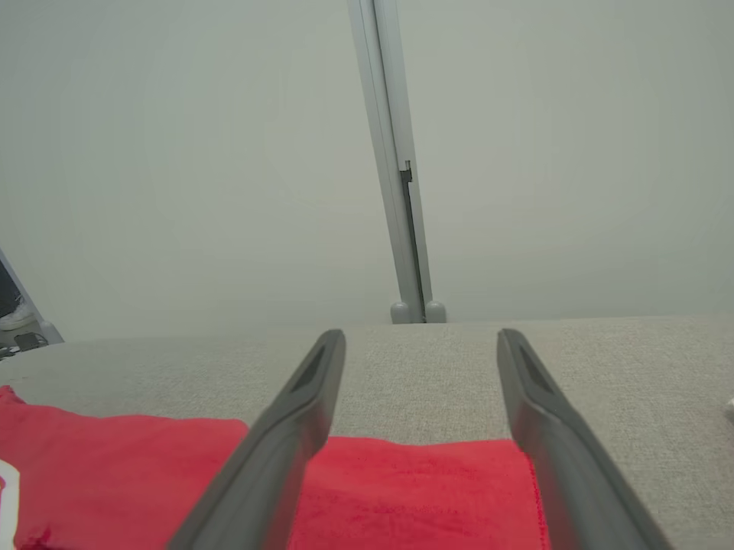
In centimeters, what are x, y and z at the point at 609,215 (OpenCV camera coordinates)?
(38.4, -9.6, 56.3)

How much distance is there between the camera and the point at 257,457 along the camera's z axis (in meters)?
0.068

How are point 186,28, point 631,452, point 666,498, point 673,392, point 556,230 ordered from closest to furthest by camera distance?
point 666,498
point 631,452
point 673,392
point 556,230
point 186,28

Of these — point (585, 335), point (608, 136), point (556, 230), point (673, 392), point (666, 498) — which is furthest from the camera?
point (556, 230)

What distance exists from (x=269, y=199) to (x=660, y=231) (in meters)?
0.672

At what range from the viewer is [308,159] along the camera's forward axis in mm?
691

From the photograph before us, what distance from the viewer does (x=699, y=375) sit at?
243 millimetres

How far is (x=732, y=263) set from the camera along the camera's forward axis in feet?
1.716

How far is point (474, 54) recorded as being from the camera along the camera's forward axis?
55.6 centimetres

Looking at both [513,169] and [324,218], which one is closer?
[513,169]

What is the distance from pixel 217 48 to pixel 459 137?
0.425 meters

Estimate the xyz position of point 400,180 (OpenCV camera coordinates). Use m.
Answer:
(0.058, -0.162, 0.662)

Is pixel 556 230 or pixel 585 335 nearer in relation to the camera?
pixel 585 335

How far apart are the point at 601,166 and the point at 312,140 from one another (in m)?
0.469

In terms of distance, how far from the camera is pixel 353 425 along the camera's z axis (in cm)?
26.7

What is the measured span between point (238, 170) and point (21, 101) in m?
0.490

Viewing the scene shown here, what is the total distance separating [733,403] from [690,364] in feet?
0.208

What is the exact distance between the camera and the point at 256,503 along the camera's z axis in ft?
0.200

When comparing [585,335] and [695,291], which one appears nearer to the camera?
[585,335]

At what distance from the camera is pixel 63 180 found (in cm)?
87.2

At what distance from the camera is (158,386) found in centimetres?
39.7

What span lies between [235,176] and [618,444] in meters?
0.727

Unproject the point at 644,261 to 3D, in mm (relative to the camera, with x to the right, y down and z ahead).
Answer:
(452, -24, 567)
